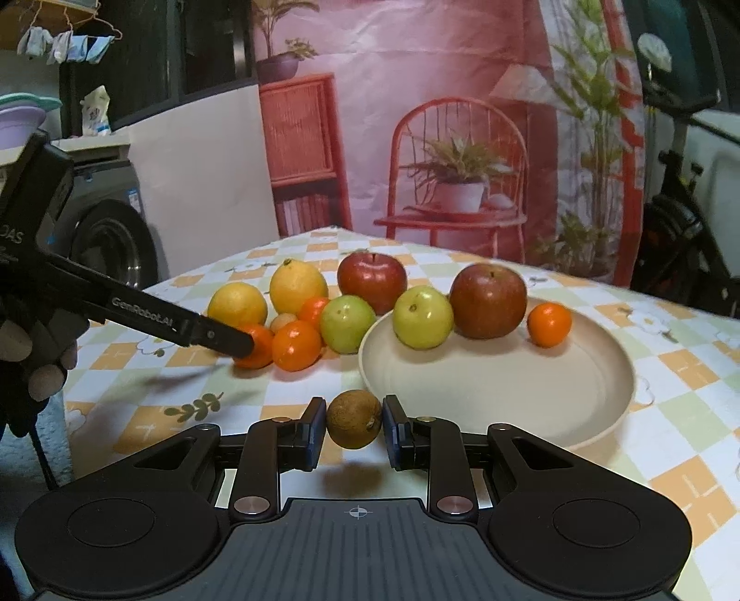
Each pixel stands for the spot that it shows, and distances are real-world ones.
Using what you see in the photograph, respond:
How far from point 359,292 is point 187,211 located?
119.6cm

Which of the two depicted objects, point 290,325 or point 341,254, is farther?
point 341,254

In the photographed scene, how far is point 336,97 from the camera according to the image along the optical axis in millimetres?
771

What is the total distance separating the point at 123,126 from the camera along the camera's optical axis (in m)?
1.055

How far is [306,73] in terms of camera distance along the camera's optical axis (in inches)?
28.94

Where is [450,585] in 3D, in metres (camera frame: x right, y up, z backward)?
(0.013, -0.037, -0.037)

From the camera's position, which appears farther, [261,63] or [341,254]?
[261,63]

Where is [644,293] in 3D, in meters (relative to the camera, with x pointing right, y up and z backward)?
(1.107, 0.114, -0.965)

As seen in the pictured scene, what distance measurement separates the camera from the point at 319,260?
0.525m

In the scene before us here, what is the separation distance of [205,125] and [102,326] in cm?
103.5

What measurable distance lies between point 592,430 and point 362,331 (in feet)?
0.574

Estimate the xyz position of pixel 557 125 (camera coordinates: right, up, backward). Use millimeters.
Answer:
(601, 589, -769)

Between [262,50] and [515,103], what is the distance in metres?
0.719

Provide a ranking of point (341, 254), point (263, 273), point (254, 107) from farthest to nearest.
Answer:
point (254, 107), point (341, 254), point (263, 273)

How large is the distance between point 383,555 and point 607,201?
1.239m

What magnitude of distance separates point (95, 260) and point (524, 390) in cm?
137.5

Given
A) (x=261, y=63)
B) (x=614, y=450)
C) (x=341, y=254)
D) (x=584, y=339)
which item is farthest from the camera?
(x=261, y=63)

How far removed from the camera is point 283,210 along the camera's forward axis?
0.915m

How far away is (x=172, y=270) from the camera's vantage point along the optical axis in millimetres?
1323

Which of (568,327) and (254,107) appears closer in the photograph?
(568,327)

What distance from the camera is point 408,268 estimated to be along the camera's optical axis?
0.457 metres

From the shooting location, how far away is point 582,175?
832 millimetres

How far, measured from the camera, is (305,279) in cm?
30.7
